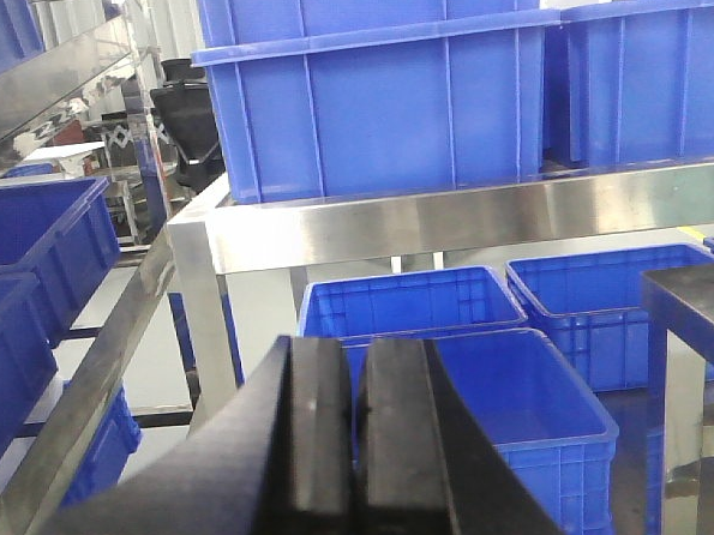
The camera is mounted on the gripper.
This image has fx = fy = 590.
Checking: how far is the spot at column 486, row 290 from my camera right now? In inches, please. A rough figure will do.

53 inches.

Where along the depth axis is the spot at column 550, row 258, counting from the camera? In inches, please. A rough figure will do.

54 inches.

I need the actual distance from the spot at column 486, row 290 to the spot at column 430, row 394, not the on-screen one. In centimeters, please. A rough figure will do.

129 centimeters.

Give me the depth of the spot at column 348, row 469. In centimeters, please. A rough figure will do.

9 centimeters.

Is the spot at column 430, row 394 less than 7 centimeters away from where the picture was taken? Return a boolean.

False

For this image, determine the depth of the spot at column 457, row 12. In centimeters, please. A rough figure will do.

56 centimeters.

